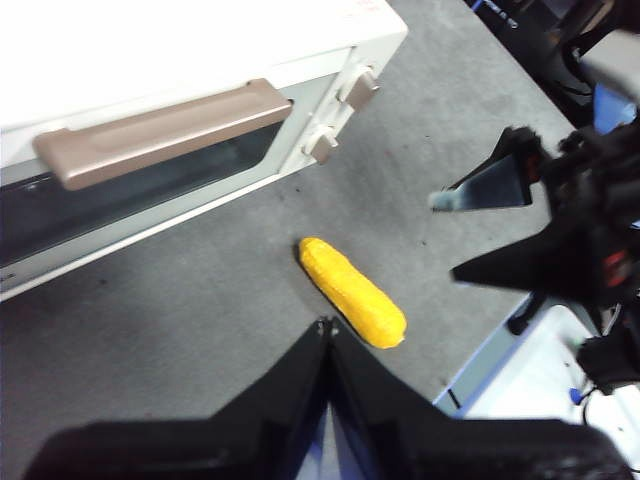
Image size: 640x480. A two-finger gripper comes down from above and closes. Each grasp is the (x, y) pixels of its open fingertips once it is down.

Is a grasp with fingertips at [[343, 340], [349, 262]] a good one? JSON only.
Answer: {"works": true}

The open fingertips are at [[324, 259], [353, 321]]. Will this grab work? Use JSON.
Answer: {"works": false, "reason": "too_narrow"}

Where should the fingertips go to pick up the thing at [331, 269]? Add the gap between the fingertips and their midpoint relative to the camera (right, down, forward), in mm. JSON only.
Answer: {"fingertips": [[329, 327], [374, 281]], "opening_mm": 76, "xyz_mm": [25, 62, 445]}

